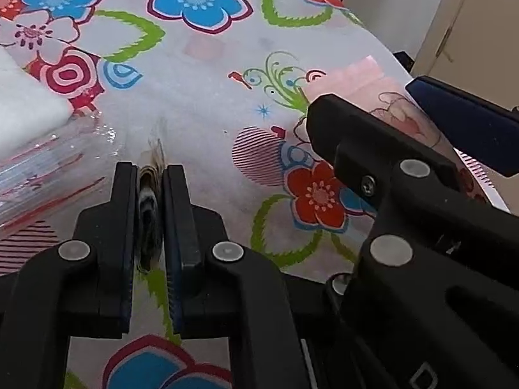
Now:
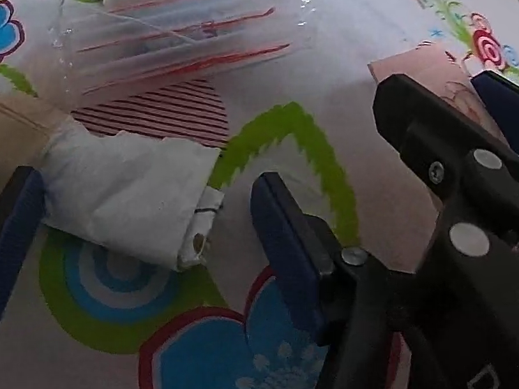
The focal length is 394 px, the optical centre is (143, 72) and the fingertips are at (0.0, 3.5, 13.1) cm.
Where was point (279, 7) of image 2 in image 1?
[88, 150]
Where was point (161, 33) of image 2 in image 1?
out of view
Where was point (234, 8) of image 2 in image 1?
[51, 160]
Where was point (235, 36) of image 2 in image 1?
[57, 183]
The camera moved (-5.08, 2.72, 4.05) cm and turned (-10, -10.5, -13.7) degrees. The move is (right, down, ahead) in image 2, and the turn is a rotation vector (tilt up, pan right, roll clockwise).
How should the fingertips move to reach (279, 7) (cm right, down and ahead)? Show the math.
Same point in image 1: (88, 150)
Lens distortion: small
Corrected for the turn = (88, 150) rotated by (10, 10.5, 13.7) degrees = (152, 74)
Disparity in x = 152 - 279 = -127 px
Pixels from centre = 152 - 143 = 9 px
Depth = (focal length · move right - pixels from centre · move ahead) / disparity = (394 · (-5.08) - 9 · 4.05) / (-127) = (-2001.52 - 36.45) / (-127) = -2037.97 / (-127) = 16.0 cm
Right of the camera ≈ 5.8 cm
Down from the camera ≈ -2.8 cm
Offset = (right, down, depth) - fingertips = (5.8, -2.8, 16.0) - (0.0, 3.5, 13.1) = (5.8, -6.3, 2.9) cm
Between the fingers? no
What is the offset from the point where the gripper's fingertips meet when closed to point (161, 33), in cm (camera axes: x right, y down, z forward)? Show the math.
Same point in image 1: out of view, so can't triangulate
Depth by eye ≈ 14.3 cm
Right of the camera = (x - centre x) · depth / focal length = (161 - 143) · 14.3 / 394 = 0.7 cm
Down from the camera = (y - centre y) · depth / focal length = (33 - 72) · 14.3 / 394 = -1.4 cm
Offset = (right, down, depth) - fingertips = (0.7, -1.4, 14.3) - (0.0, 3.5, 13.1) = (0.7, -4.9, 1.2) cm
Between the fingers? no
